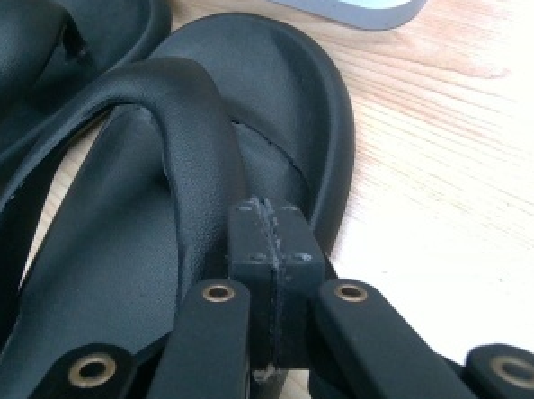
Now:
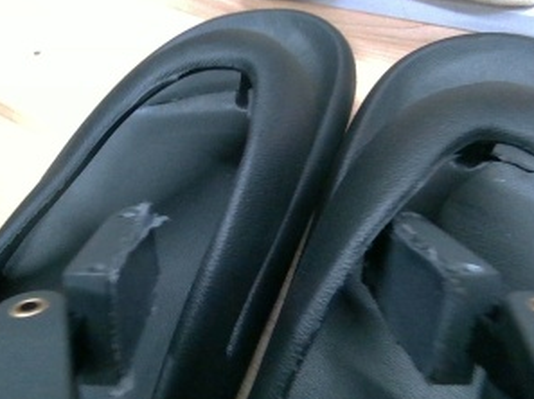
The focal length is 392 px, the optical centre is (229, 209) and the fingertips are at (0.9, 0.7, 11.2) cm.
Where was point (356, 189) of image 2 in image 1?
[53, 125]
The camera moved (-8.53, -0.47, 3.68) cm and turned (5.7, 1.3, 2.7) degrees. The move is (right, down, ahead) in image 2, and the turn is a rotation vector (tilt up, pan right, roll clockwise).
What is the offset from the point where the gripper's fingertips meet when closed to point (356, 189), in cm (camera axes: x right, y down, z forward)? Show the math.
In image 1: (53, 125)
Lens distortion: small
With the camera's turn undone = (53, 125) rotated by (-5.7, -1.3, -2.7) degrees = (42, 173)
Disparity in x = 42 - 356 = -314 px
Pixels from centre = 42 - 229 = -187 px
Depth = (focal length * move right - pixels from centre * move ahead) / disparity = (392 * (-8.53) - (-187) * 3.68) / (-314) = (-3343.76 - (-688.16)) / (-314) = -2655.6 / (-314) = 8.5 cm
Right of the camera = (x - centre x) * depth / focal length = (356 - 229) * 8.5 / 392 = 2.8 cm
Down from the camera = (y - centre y) * depth / focal length = (189 - 209) * 8.5 / 392 = -0.4 cm
From the fingertips = (right, down, depth) - fingertips = (2.8, -0.4, 8.5) - (0.9, 0.7, 11.2) = (1.9, -1.1, -2.7) cm
Would closing now pinch that exact spot? no
